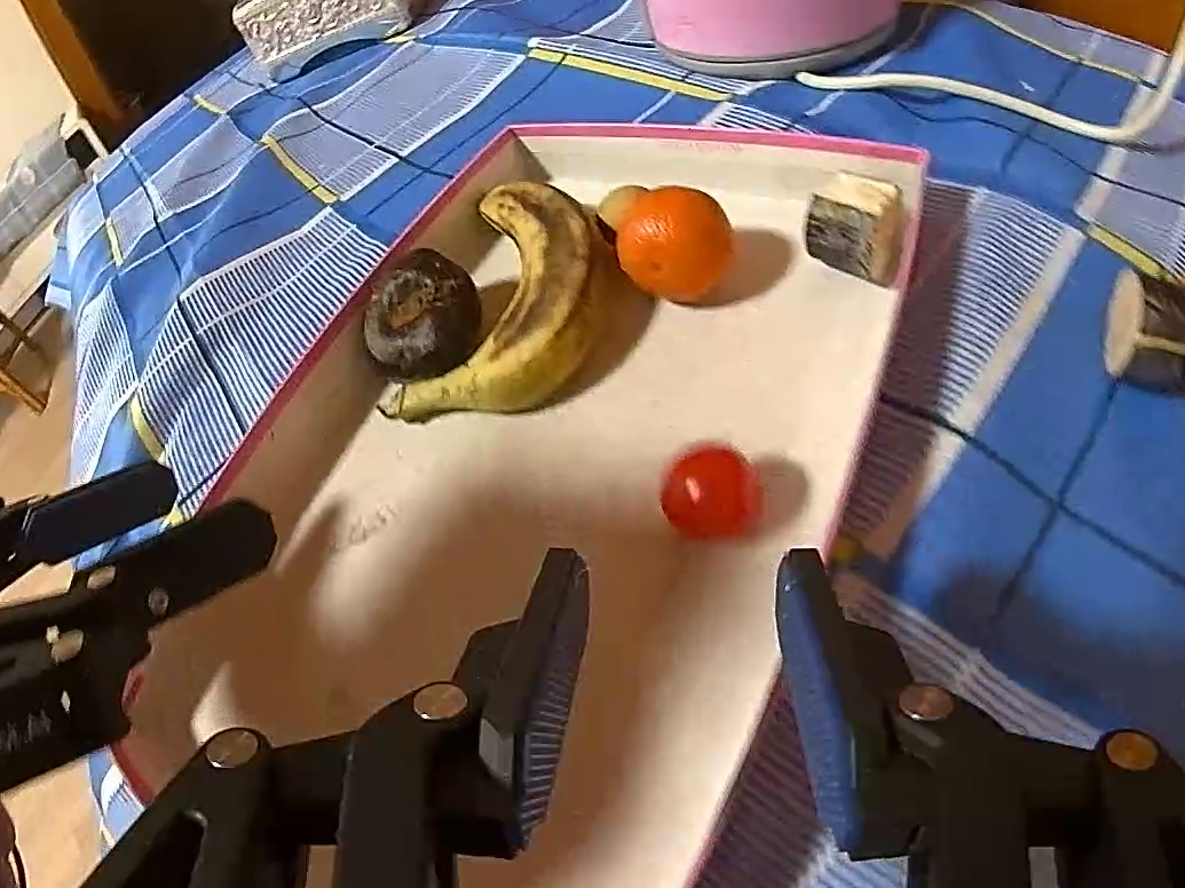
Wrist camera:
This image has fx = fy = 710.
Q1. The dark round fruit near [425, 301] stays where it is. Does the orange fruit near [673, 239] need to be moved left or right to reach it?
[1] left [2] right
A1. [1] left

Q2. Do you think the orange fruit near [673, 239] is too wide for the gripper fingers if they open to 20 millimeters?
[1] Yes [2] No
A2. [1] Yes

